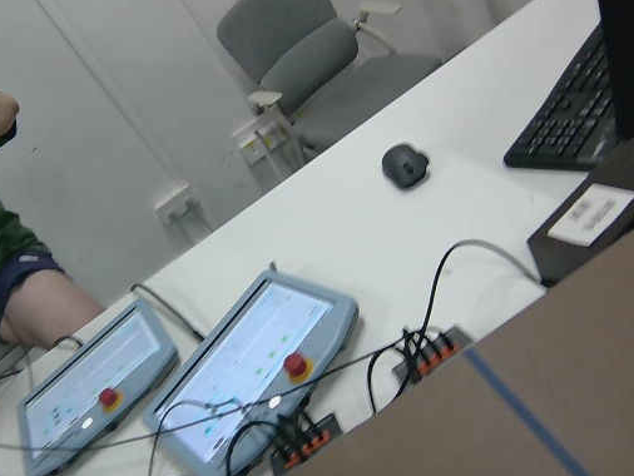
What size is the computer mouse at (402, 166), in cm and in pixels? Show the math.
Real size ≈ 6.1 cm
Edge pixels: (391, 178), (417, 152)
Size in pixels = √((417 - 391)² + (178 - 152)²) = 37 px
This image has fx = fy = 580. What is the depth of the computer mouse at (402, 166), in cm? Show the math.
Depth = focal length × real size / size in pixels = 580 × 6.1 / 37 = 95.6 cm
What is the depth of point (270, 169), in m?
2.513
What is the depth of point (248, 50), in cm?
208.9
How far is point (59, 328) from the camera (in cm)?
126.2
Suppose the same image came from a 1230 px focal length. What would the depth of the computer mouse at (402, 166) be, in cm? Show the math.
Depth = focal length × real size / size in pixels = 1230 × 6.1 / 37 = 202.8 cm
